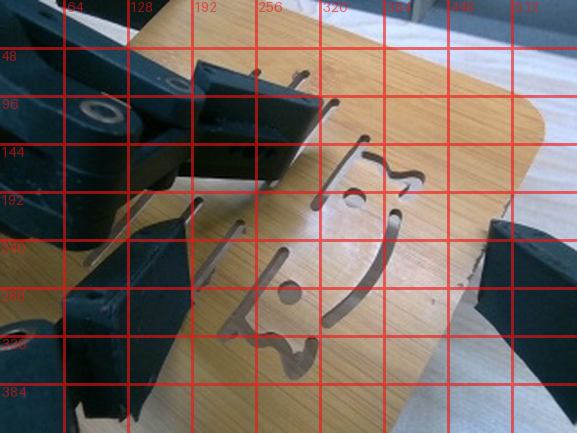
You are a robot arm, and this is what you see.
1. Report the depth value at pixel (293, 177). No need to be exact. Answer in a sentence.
The camera sees pixel (293, 177) at a depth of 4 in.
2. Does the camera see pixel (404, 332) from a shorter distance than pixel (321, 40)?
Yes.
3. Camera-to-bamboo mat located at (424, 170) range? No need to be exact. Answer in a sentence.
Looking through the camera, the bamboo mat located at (424, 170) is about 4 in away.
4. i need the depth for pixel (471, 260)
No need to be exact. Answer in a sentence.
The range from the camera to pixel (471, 260) is 3 in.
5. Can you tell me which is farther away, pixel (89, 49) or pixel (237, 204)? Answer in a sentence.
Given pixel (89, 49) and pixel (237, 204), the farther one from the lens is pixel (237, 204).
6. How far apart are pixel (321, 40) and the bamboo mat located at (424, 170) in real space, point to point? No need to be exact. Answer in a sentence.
The real-world distance between pixel (321, 40) and the bamboo mat located at (424, 170) is approximately 3 in.
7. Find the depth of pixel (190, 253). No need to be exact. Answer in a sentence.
Pixel (190, 253) appears at a camera distance of 4 in.
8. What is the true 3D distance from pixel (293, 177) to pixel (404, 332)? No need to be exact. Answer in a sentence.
Measured point to point, pixel (293, 177) and pixel (404, 332) are 2 in apart.
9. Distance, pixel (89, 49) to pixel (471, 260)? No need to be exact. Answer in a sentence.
The straight-line distance between pixel (89, 49) and pixel (471, 260) is 3 in.
